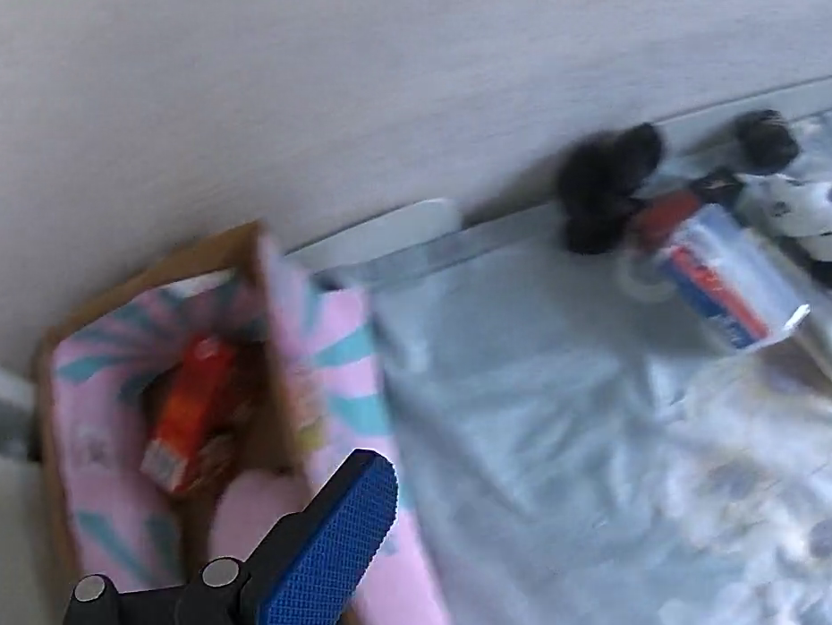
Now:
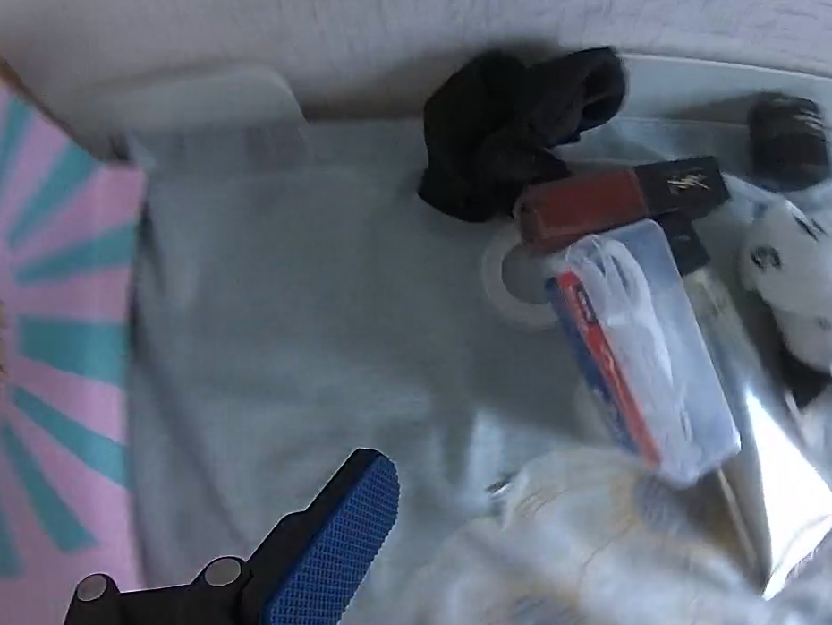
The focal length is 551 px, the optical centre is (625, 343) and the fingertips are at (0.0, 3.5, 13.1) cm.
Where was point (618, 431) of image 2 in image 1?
[736, 336]
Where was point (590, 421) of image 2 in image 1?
[715, 343]
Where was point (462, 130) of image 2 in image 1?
[585, 193]
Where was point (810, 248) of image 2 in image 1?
[802, 193]
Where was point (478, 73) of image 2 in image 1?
[577, 160]
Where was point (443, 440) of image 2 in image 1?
[634, 384]
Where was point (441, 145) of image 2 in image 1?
[578, 205]
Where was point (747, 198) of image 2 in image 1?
[754, 182]
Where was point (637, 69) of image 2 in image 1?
[665, 130]
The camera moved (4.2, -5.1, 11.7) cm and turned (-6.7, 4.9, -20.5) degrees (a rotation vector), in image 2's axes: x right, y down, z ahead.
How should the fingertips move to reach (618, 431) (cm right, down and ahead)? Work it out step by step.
Same point in image 1: (736, 336)
Lens distortion: small
Corrected for the turn = (736, 336) rotated by (6.7, -4.9, 20.5) degrees = (696, 304)
Parallax in y = 304 − 431 = -127 px
Pixels from centre = 304 − 343 = -39 px
Depth = (focal length × move down − pixels from centre × move ahead) ÷ parallax = (551 × (-5.1) − (-39) × 11.7) ÷ (-127) = (-2810.1 − (-456.3)) ÷ (-127) = -2353.8 ÷ (-127) = 18.5 cm
Right of the camera = (x − centre x) × depth ÷ focal length = (618 − 625) × 18.5 ÷ 551 = -0.2 cm
Down from the camera = (y − centre y) × depth ÷ focal length = (431 − 343) × 18.5 ÷ 551 = 3.0 cm
From the fingertips = (right, down, depth) − fingertips = (-0.2, 3.0, 18.5) − (0.0, 3.5, 13.1) = (-0.2, -0.5, 5.4) cm
Would closing now pinch that exact spot? no
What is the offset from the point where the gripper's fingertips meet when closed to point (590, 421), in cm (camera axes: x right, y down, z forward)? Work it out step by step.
Same point in image 1: (715, 343)
Lens distortion: small
Corrected for the turn = (715, 343) rotated by (6.7, -4.9, 20.5) degrees = (674, 303)
Parallax in y = 303 − 421 = -118 px
Pixels from centre = 303 − 343 = -40 px
Depth = (focal length × move down − pixels from centre × move ahead) ÷ parallax = (551 × (-5.1) − (-40) × 11.7) ÷ (-118) = (-2810.1 − (-468)) ÷ (-118) = -2342.1 ÷ (-118) = 19.8 cm
Right of the camera = (x − centre x) × depth ÷ focal length = (590 − 625) × 19.8 ÷ 551 = -1.3 cm
Down from the camera = (y − centre y) × depth ÷ focal length = (421 − 343) × 19.8 ÷ 551 = 2.8 cm
From the fingertips = (right, down, depth) − fingertips = (-1.3, 2.8, 19.8) − (0.0, 3.5, 13.1) = (-1.3, -0.7, 6.7) cm
Would closing now pinch that exact spot? no
